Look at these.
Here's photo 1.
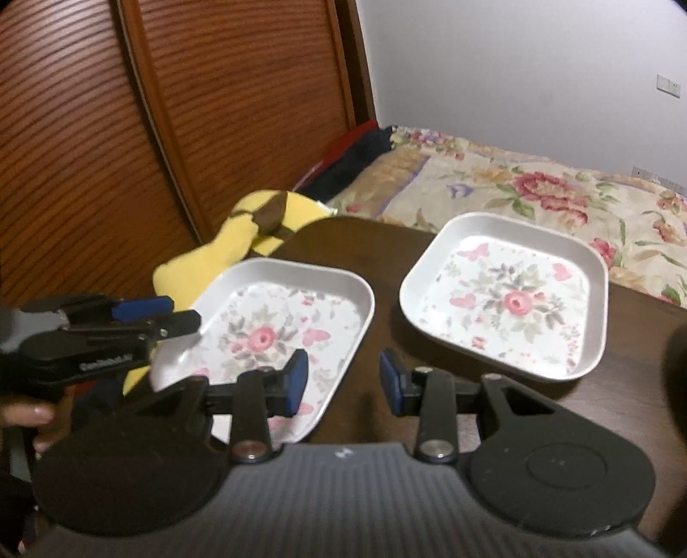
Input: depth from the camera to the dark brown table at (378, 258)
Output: Roughly 11.2 inches
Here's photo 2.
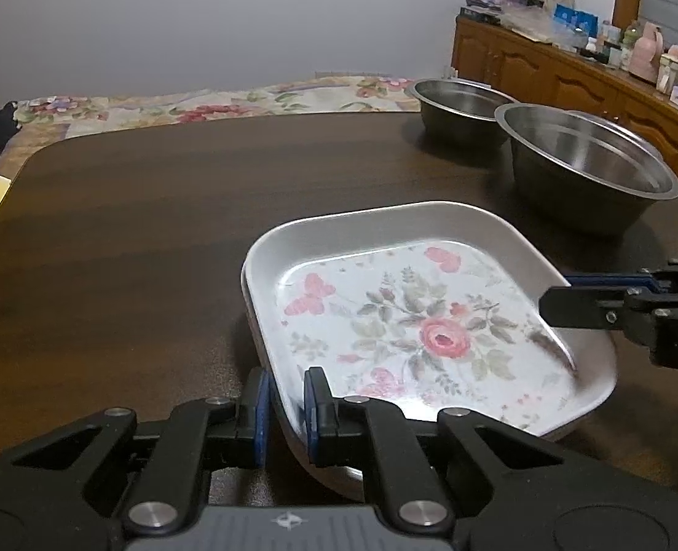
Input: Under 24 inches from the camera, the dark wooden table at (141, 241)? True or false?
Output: True
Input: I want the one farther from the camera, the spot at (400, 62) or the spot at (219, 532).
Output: The spot at (400, 62)
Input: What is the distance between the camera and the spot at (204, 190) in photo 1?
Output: Roughly 27.8 inches
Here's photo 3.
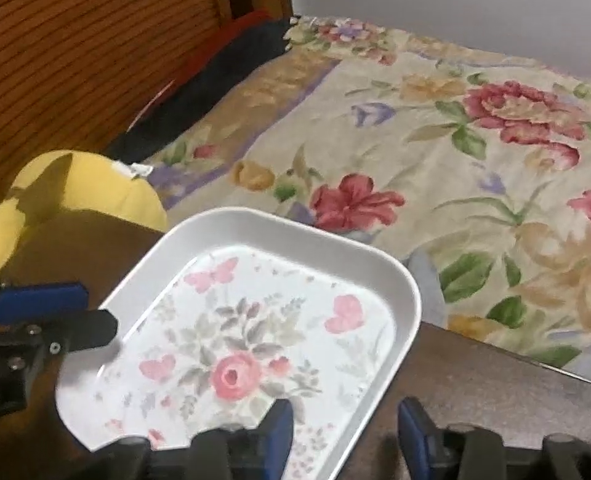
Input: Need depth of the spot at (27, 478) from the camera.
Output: Roughly 7.1 inches
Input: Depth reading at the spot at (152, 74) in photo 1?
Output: Roughly 18.6 inches
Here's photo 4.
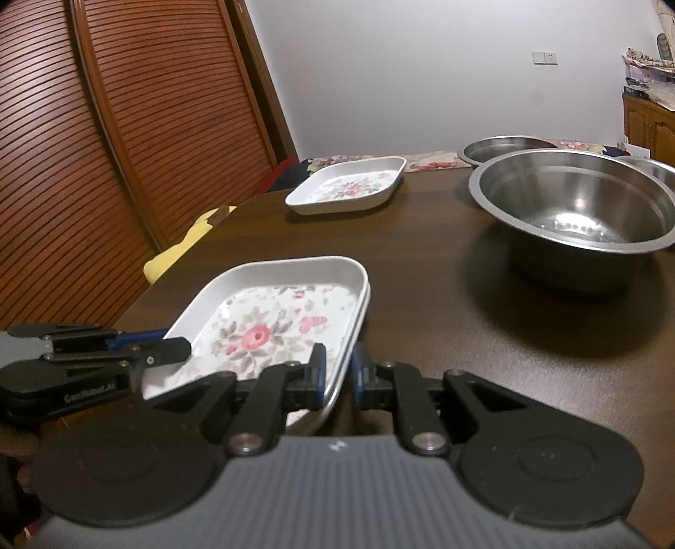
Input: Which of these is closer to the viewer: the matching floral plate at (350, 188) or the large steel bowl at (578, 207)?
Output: The large steel bowl
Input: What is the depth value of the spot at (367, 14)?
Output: Roughly 59.8 inches
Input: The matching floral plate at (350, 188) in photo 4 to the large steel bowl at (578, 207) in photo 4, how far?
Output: Roughly 11.4 inches
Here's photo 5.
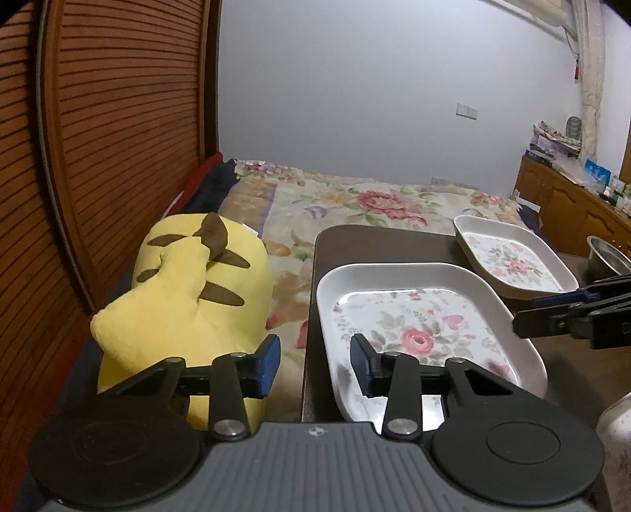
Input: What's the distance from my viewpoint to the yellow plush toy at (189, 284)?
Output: Roughly 12.3 inches
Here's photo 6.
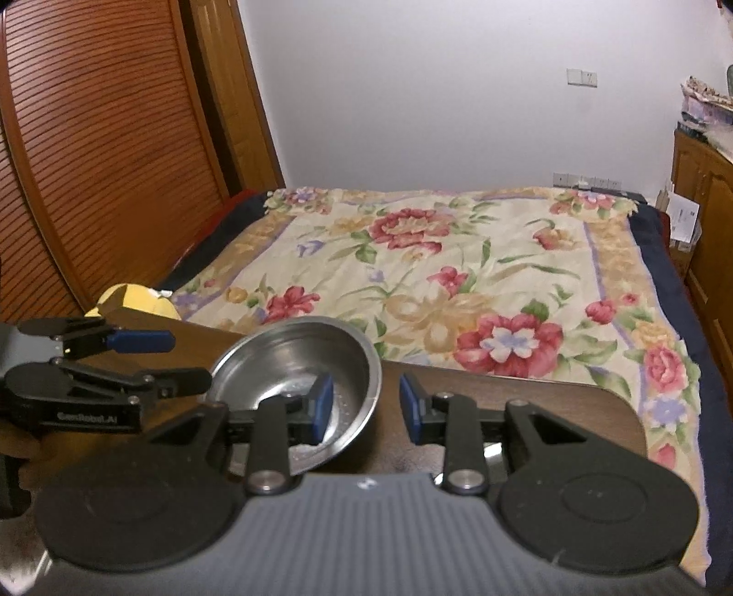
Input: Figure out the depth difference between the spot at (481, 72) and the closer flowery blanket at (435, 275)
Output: Roughly 24.2 inches
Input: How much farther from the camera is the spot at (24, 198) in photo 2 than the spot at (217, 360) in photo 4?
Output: 4.9 inches
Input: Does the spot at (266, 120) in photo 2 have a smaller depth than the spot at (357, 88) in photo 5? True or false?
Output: True
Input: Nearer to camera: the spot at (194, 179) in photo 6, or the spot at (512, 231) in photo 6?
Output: The spot at (512, 231) in photo 6
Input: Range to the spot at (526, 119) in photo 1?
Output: Roughly 58.3 inches
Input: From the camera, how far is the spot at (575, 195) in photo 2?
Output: Roughly 11.8 inches
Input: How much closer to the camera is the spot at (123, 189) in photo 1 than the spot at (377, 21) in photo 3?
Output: 52.3 inches
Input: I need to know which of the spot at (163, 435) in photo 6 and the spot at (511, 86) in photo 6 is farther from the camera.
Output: The spot at (511, 86) in photo 6
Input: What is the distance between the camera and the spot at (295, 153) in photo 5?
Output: Roughly 77.5 inches
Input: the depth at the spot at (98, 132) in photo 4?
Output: Roughly 24.5 inches
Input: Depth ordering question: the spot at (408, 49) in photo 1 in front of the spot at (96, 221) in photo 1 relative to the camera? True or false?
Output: False
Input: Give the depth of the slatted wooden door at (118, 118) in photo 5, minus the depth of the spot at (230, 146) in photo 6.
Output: -26.6 inches
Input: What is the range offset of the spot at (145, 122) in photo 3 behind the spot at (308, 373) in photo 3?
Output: Roughly 27.2 inches
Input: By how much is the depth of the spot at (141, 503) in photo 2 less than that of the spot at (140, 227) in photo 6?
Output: 33.0 inches
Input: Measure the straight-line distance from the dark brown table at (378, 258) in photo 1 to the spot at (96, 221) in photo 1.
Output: Roughly 24.3 inches
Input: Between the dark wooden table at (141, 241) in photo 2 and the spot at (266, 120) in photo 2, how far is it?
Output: Roughly 8.9 inches
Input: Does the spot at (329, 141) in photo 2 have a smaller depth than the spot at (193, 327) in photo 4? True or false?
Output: False
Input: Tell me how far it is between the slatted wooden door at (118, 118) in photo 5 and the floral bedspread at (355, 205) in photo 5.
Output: Roughly 32.5 inches
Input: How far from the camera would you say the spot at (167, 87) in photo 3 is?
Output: Roughly 37.8 inches
